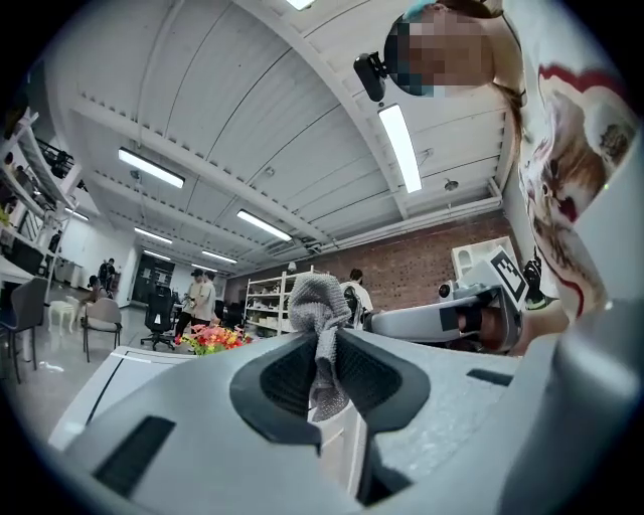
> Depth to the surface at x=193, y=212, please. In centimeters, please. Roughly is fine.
Approximately 294 centimeters.
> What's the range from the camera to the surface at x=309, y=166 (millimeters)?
Approximately 2026 millimeters.
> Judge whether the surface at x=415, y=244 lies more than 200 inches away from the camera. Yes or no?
No.
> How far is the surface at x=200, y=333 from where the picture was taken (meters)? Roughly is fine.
Approximately 0.31 meters.
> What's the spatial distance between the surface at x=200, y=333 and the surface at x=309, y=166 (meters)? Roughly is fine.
Approximately 2.29 meters.
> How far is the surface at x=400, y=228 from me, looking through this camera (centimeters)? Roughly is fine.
Approximately 281 centimeters.
